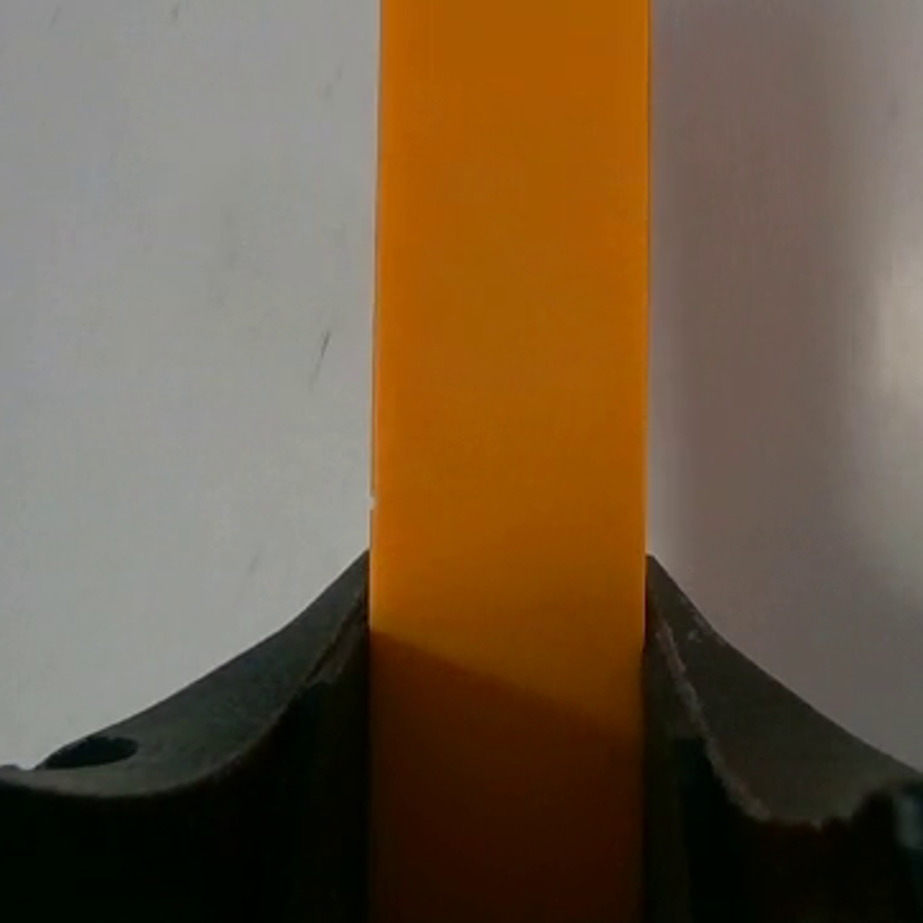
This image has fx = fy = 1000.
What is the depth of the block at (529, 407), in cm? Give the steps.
Actual size ≈ 3.0 cm
Edge pixels: (375, 406), (645, 409)
Size in the image = √((645 − 375)² + (409 − 406)²) = 270 px
Depth = focal length × actual size ÷ size in the image = 1000 × 3.0 ÷ 270 = 11.1 cm
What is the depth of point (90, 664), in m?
0.261
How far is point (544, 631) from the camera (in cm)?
10.8
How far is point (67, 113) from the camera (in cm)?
26.0
